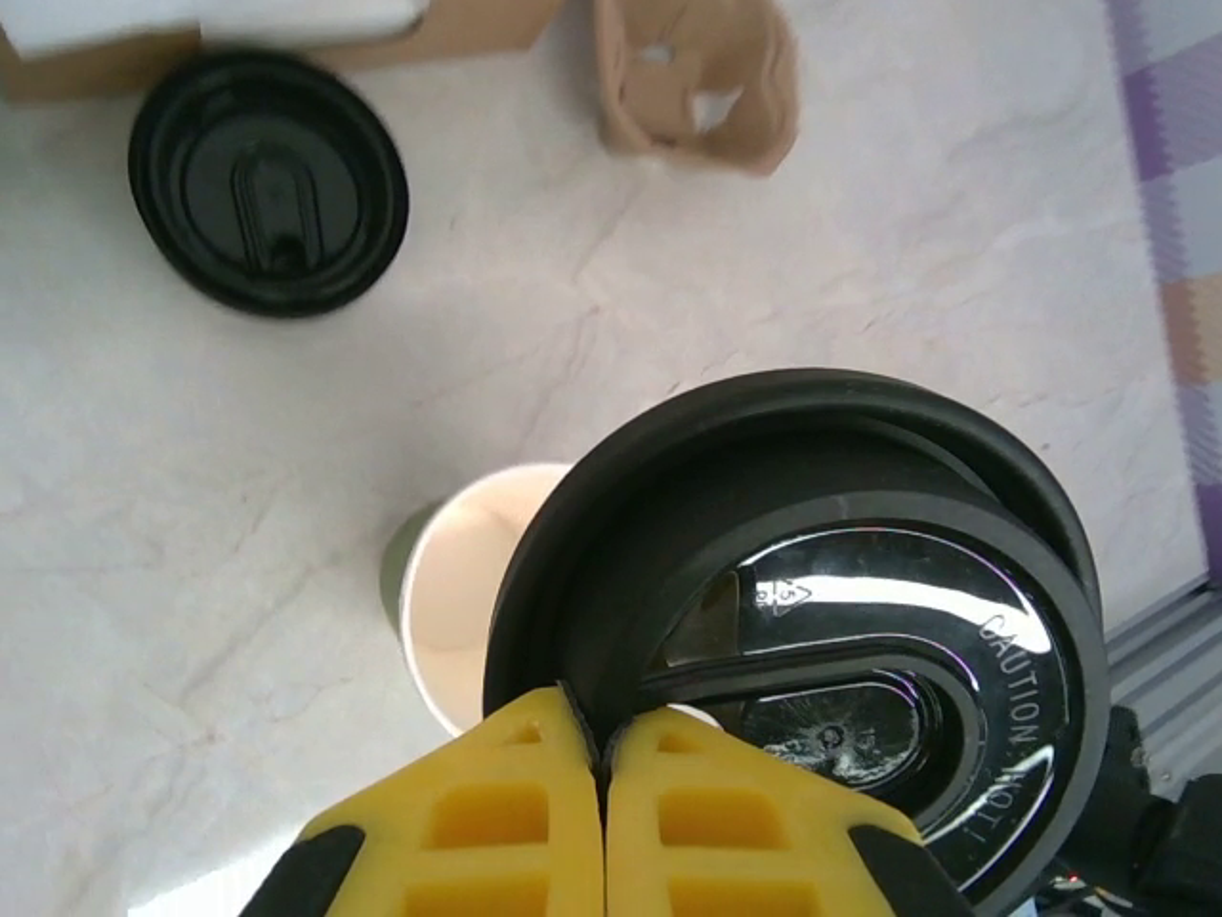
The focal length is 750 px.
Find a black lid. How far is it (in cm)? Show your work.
Pixel: (270, 182)
Edge pixels: (179, 271), (355, 96)
Size in pixels = √((355 - 179)² + (271 - 96)²) = 248 px
Actual size ≈ 8.8 cm
Depth = focal length · actual size / size in pixels = 750 · 8.8 / 248 = 26.6 cm
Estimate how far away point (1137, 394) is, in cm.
55.2
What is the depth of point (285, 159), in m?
0.275
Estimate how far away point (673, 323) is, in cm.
37.3
